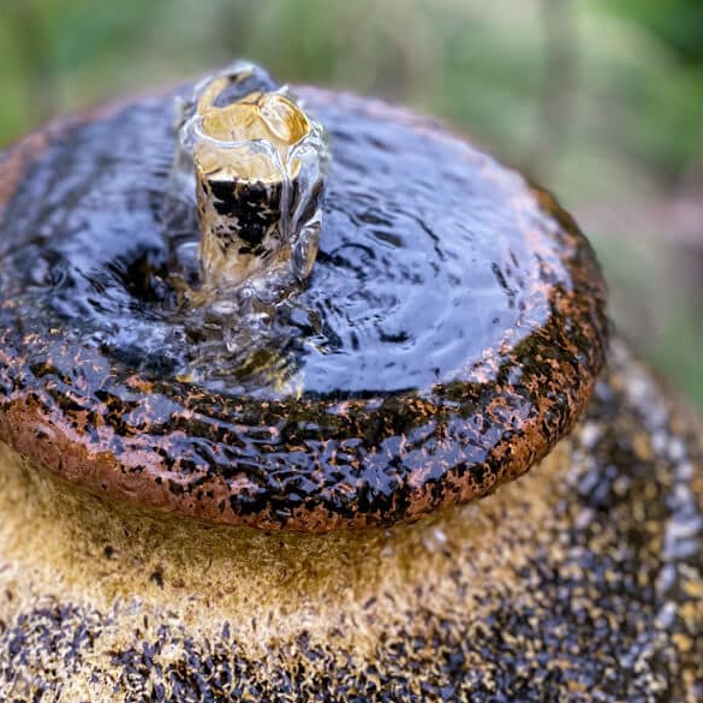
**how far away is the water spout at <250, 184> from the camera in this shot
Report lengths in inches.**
18.7in.

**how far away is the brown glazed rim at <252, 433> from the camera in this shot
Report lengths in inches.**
18.3in.

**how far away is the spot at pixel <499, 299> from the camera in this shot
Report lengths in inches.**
19.7in.

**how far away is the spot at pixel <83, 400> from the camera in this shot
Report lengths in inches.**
18.5in.

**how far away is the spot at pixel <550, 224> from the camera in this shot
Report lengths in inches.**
21.0in.

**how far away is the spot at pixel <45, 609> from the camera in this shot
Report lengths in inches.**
20.0in.

